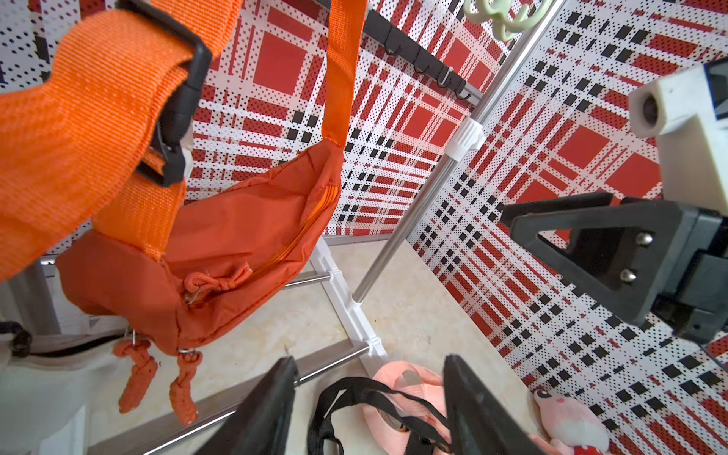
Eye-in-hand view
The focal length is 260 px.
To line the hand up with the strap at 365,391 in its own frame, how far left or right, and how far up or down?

Move 0.3 centimeters left and 25.6 centimeters down.

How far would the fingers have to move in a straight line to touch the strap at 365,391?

Looks like 29.7 centimeters.

